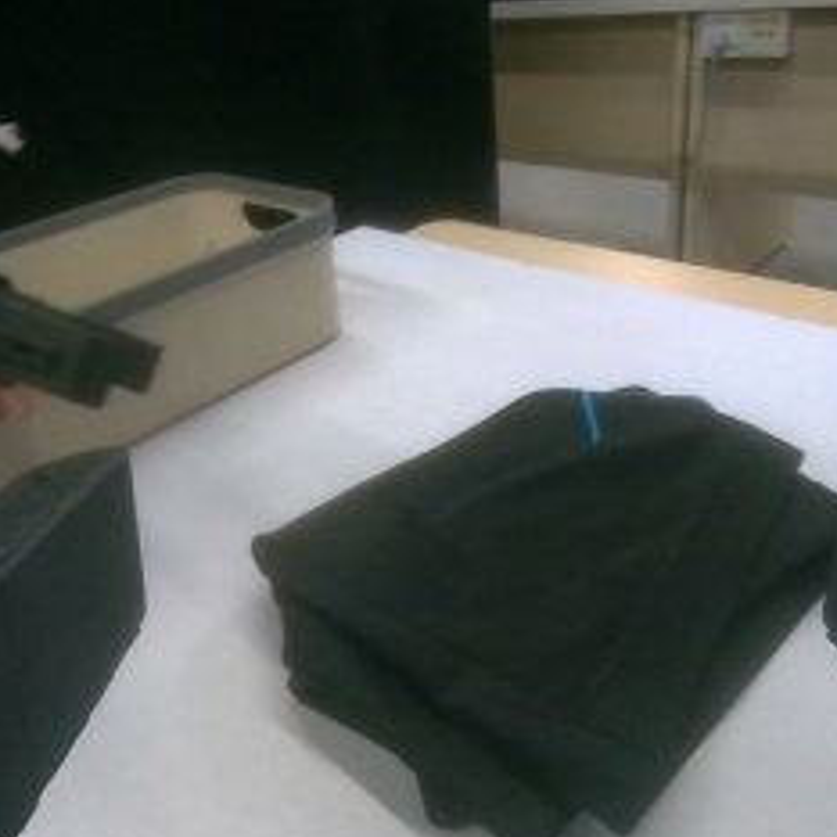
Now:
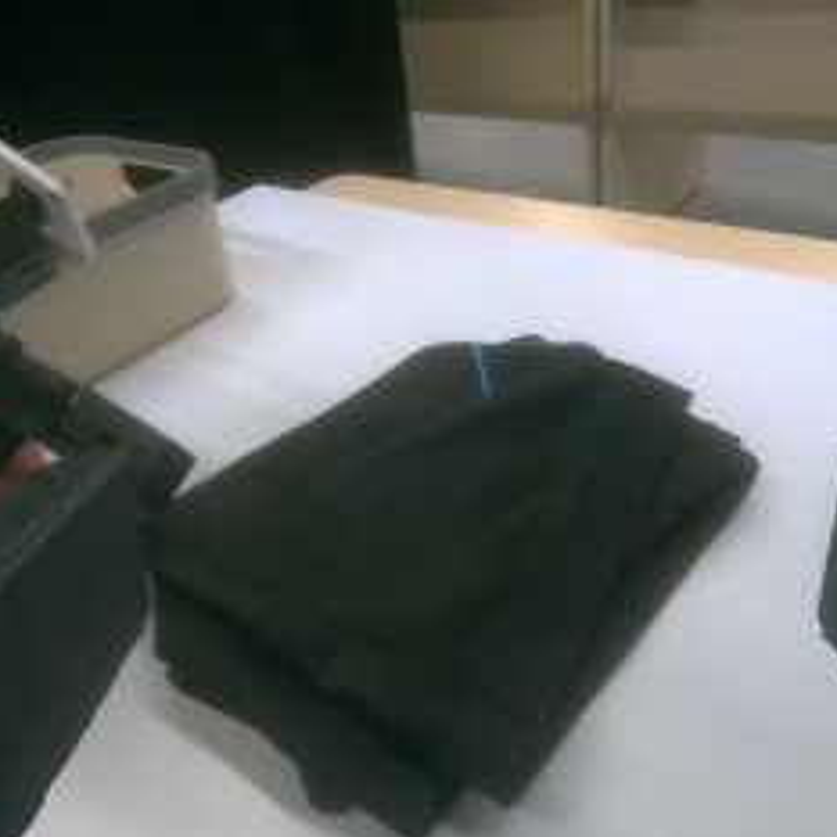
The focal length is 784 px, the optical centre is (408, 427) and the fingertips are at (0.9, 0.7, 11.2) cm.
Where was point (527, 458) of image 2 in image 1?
[638, 504]
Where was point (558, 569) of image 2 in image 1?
[671, 612]
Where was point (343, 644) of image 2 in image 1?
[464, 667]
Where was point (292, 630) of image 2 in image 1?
[416, 650]
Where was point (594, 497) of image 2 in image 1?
[705, 546]
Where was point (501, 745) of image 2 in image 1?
[617, 776]
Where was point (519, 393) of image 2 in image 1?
[628, 441]
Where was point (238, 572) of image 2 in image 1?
[363, 592]
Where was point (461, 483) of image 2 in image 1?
[573, 523]
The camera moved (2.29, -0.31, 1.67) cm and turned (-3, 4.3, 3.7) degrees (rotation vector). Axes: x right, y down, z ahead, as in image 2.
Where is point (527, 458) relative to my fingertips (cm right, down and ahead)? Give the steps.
Match in image 1: (638, 504)
Lens distortion: small
Without the rotation = (638, 504) rotated by (3, -4.3, -3.7) degrees = (578, 449)
Disparity in x = 578 − 527 = 51 px
Pixels from centre = 578 − 408 = 170 px
Depth = (focal length × move right − pixels from centre × move ahead) / disparity = (784 × 2.29 − 170 × 1.67) / 51 = (1795.36 − 283.9) / 51 = 1511.46 / 51 = 29.6 cm
Right of the camera = (x − centre x) × depth / focal length = (527 − 408) × 29.6 / 784 = 4.5 cm
Down from the camera = (y − centre y) × depth / focal length = (458 − 427) × 29.6 / 784 = 1.2 cm
Offset = (right, down, depth) − fingertips = (4.5, 1.2, 29.6) − (0.9, 0.7, 11.2) = (3.6, 0.5, 18.4) cm
Between the fingers? no
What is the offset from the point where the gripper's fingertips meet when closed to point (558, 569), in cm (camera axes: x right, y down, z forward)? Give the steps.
Match in image 1: (671, 612)
Lens distortion: small
Without the rotation = (671, 612) rotated by (3, -4.3, -3.7) degrees = (614, 551)
Disparity in x = 614 − 558 = 56 px
Pixels from centre = 614 − 408 = 206 px
Depth = (focal length × move right − pixels from centre × move ahead) / disparity = (784 × 2.29 − 206 × 1.67) / 56 = (1795.36 − 344.02) / 56 = 1451.34 / 56 = 25.9 cm
Right of the camera = (x − centre x) × depth / focal length = (558 − 408) × 25.9 / 784 = 5.0 cm
Down from the camera = (y − centre y) × depth / focal length = (569 − 427) × 25.9 / 784 = 4.7 cm
Offset = (right, down, depth) − fingertips = (5.0, 4.7, 25.9) − (0.9, 0.7, 11.2) = (4.1, 4.0, 14.7) cm
Between the fingers? no
